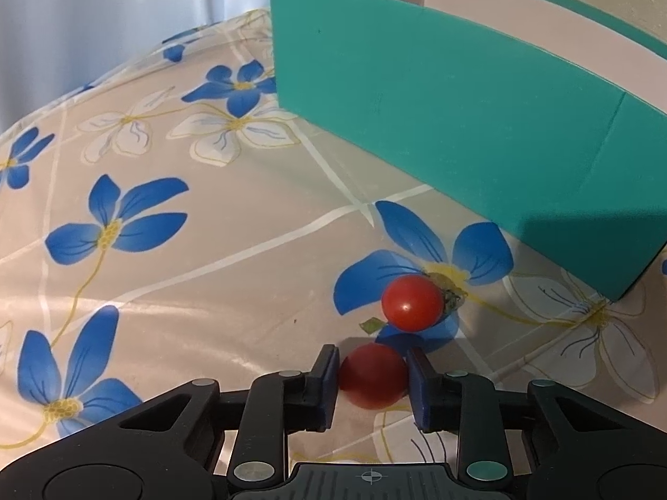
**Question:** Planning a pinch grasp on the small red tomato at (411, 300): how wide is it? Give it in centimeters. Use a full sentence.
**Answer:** The span of the small red tomato at (411, 300) from edge to edge is 2.8 centimeters.

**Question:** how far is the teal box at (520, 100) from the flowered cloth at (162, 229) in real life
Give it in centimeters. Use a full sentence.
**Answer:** The estimated distance from the teal box at (520, 100) to the flowered cloth at (162, 229) is 20.9 centimeters.

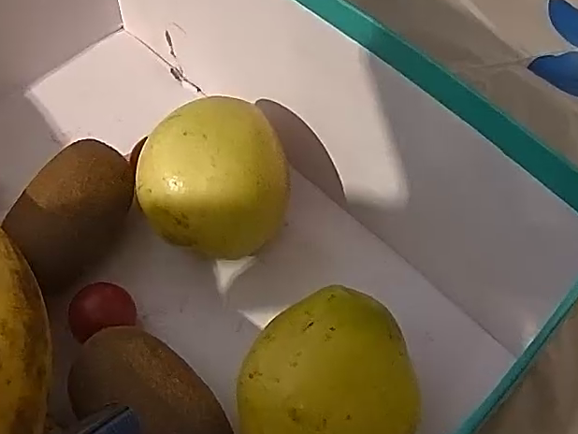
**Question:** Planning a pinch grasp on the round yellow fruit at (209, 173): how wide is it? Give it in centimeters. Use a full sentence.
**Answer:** The span of the round yellow fruit at (209, 173) from edge to edge is 6.0 centimeters.

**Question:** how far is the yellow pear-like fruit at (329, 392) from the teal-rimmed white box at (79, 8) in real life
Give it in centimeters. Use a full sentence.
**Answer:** The estimated distance from the yellow pear-like fruit at (329, 392) to the teal-rimmed white box at (79, 8) is 25.5 centimeters.

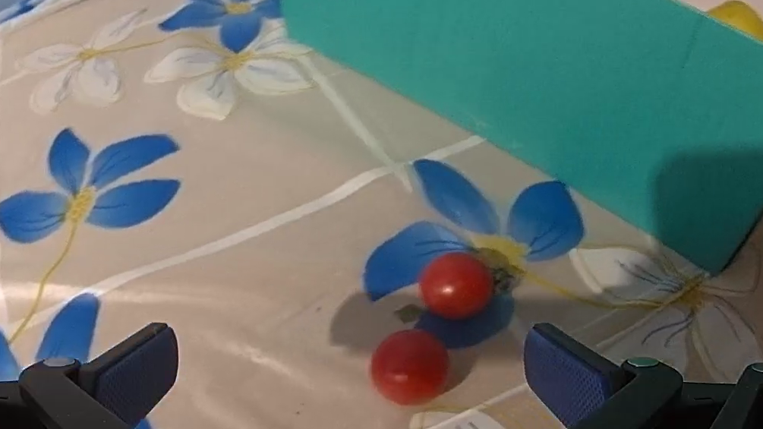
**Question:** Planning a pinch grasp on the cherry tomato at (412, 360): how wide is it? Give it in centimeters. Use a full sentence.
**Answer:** The span of the cherry tomato at (412, 360) from edge to edge is 2.7 centimeters.

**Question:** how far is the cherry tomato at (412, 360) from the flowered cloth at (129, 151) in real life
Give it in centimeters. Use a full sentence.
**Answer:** The estimated distance from the cherry tomato at (412, 360) to the flowered cloth at (129, 151) is 19.3 centimeters.

